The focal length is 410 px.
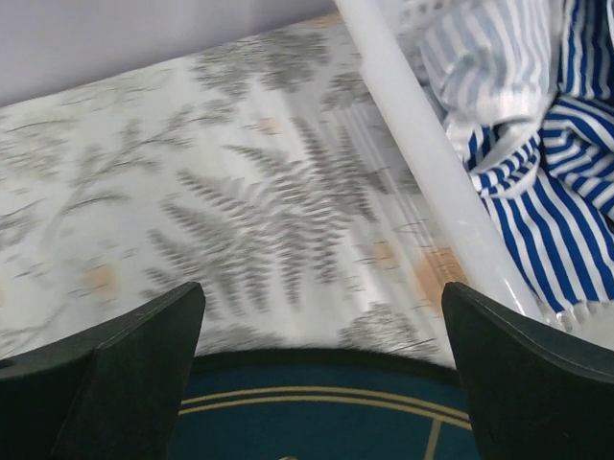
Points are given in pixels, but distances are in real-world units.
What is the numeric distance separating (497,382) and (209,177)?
0.607ft

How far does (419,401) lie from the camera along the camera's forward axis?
0.219 meters

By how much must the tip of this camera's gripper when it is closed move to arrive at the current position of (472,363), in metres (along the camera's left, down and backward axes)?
(-0.041, 0.018, 0.033)

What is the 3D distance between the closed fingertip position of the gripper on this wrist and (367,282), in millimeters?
88

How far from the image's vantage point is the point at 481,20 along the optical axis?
0.220 metres

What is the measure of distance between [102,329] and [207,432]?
137mm

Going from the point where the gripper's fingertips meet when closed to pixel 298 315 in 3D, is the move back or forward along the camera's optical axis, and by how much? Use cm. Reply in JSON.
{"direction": "forward", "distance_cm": 7.7}

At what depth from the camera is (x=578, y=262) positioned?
21.2 centimetres

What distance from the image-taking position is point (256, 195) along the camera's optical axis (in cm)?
23.8

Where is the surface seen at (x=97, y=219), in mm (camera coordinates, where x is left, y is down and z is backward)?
(113, -5, -229)

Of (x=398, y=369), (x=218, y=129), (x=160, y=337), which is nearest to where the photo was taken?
(x=160, y=337)

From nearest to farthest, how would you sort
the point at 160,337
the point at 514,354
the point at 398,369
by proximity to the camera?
the point at 514,354
the point at 160,337
the point at 398,369

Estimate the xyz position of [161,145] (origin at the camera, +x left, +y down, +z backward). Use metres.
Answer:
(0.082, -0.048, -0.239)

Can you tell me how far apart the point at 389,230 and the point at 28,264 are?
0.642 ft

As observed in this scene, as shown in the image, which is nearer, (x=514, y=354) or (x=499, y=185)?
(x=514, y=354)

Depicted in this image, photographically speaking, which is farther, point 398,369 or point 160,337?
point 398,369

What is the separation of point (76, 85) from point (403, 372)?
0.812ft

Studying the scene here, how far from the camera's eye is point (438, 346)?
0.226m

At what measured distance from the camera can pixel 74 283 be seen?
0.223 m

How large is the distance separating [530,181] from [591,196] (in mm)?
34

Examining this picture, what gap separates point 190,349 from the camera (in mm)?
136

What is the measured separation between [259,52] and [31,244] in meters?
0.167

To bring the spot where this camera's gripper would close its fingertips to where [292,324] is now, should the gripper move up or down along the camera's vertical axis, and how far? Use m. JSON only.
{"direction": "down", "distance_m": 0.031}

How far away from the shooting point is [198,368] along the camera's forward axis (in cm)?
21.6

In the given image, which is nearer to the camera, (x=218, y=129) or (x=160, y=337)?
(x=160, y=337)

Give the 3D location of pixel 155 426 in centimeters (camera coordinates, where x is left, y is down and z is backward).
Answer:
(4.0, 5.2, -10.9)

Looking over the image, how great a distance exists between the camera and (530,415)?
83mm
